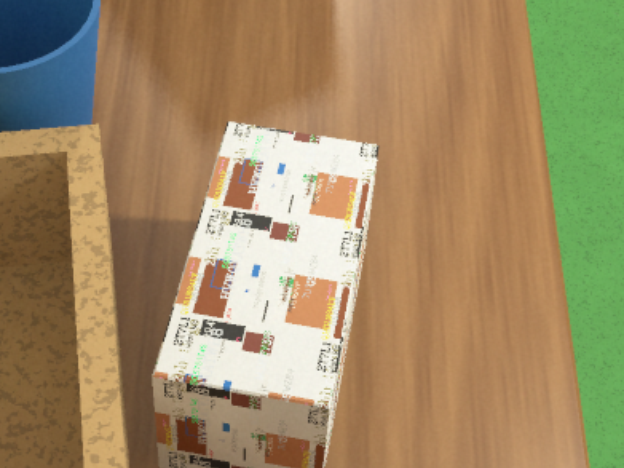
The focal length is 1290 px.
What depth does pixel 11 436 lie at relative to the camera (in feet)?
1.696

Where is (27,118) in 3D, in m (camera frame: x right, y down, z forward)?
(-0.119, -0.048, 0.534)

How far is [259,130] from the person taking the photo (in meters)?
0.539

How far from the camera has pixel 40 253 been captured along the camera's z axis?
565 millimetres

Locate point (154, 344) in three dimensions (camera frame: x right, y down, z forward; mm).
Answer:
(-68, 47, 552)

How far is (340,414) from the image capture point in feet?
1.756

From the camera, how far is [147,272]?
57.5 cm

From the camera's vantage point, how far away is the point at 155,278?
573 millimetres

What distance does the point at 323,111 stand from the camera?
2.109ft

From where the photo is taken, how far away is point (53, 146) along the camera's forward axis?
51.9 cm

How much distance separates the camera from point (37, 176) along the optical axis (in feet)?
1.727
